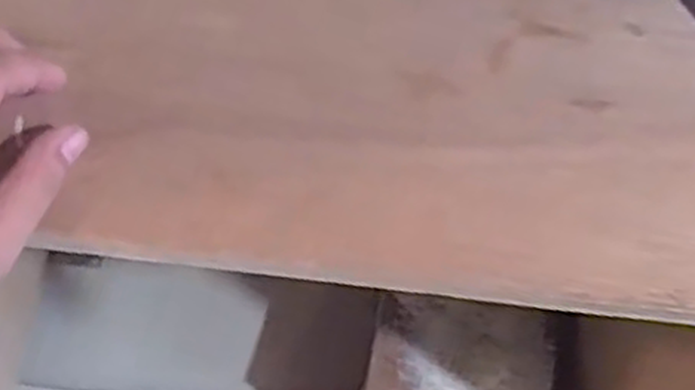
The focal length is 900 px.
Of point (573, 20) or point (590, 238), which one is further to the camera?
point (573, 20)

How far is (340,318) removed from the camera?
1.27m

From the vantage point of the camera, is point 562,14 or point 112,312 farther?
point 112,312

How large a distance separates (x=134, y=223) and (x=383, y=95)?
0.12 metres

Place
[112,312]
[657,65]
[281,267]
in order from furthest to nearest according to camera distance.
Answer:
1. [112,312]
2. [657,65]
3. [281,267]

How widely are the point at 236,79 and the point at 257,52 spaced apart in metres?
0.02

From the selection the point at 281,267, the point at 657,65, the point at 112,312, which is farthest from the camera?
the point at 112,312

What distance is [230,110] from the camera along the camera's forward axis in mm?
391

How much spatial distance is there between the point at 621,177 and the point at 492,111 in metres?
0.06

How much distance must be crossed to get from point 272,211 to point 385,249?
0.05 meters

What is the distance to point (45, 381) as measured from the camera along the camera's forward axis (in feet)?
4.03

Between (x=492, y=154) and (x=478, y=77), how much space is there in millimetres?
37

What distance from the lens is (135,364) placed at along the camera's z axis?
127.1 centimetres

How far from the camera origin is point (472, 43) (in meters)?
0.42

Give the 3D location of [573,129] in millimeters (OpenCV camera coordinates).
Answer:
(96, -29, 410)

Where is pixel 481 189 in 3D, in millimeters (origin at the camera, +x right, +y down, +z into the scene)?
(55, -3, 394)

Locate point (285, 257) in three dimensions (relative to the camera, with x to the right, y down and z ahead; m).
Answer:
(-0.025, 0.025, 0.370)

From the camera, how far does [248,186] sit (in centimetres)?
37.8

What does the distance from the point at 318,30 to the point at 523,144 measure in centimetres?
10.3

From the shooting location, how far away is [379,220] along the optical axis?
0.38 metres

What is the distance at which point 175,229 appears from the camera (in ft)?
1.21

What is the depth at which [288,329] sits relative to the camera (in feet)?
4.23
